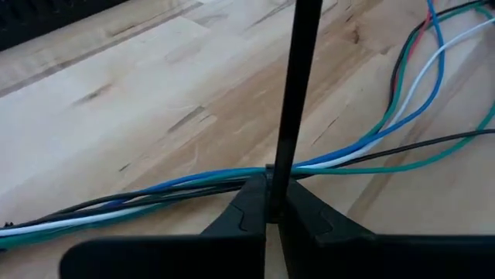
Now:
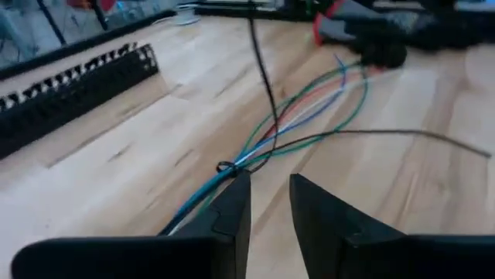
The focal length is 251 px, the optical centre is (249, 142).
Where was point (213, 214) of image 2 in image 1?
on the gripper
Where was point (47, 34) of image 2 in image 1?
out of view
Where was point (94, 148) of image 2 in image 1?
[61, 80]
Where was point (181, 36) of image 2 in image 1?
out of view
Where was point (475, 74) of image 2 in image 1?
out of view
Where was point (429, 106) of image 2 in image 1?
out of view
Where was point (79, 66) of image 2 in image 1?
out of view
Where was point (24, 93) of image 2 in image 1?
out of view
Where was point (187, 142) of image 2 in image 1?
[198, 92]
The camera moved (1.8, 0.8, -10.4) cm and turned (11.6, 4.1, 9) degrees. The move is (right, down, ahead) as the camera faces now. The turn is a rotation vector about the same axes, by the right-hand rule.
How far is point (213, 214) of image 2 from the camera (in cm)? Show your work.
Match in image 1: it moves with the camera, so can't triangulate
Estimated depth ~ 6.8 cm
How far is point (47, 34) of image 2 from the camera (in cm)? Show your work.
Match in image 1: out of view, so can't triangulate
Estimated depth ~ 273.7 cm
